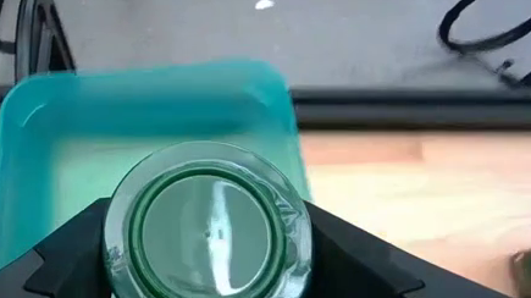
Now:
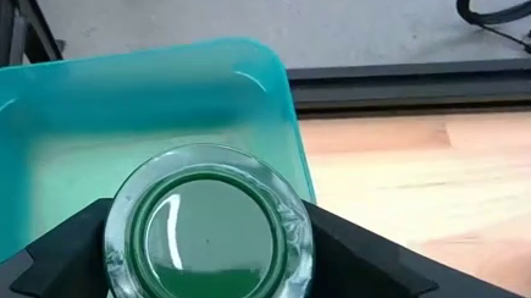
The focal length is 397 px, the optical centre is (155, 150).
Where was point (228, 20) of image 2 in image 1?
[222, 35]
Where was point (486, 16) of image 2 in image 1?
[465, 44]
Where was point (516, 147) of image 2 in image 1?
[481, 164]
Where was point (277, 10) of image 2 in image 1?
[270, 28]
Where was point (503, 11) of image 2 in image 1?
[481, 41]
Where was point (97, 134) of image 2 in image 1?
[114, 138]
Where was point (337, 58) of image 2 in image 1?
[325, 77]
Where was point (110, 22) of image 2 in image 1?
[107, 32]
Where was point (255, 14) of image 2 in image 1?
[248, 31]
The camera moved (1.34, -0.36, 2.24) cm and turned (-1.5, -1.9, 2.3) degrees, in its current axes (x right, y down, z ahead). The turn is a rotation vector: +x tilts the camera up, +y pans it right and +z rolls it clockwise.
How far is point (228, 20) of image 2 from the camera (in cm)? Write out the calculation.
Same point in image 1: (222, 35)
Lens distortion: small
With the camera's turn undone = (222, 35) rotated by (1.5, 1.9, -2.3) degrees = (231, 20)
Shift in x = 231 - 228 = 3 px, too small to triangulate
Estimated depth: about 127.6 cm
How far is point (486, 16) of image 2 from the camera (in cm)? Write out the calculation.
Same point in image 1: (465, 44)
Lens distortion: small
With the camera's turn undone = (465, 44) rotated by (1.5, 1.9, -2.3) degrees = (484, 17)
Shift in x = 484 - 486 = -2 px, too small to triangulate
Estimated depth: about 112.2 cm
